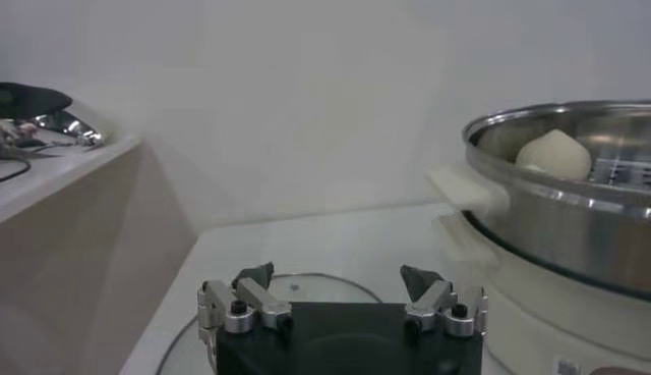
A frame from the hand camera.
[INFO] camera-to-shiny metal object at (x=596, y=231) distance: 21.8cm
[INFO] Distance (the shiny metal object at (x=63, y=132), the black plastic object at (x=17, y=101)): 8.0cm
